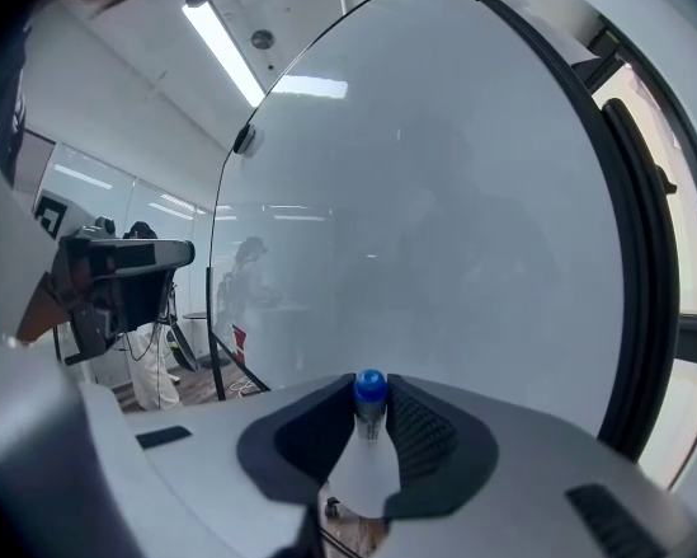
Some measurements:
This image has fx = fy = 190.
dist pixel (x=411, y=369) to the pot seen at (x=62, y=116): not found
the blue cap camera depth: 0.095 m
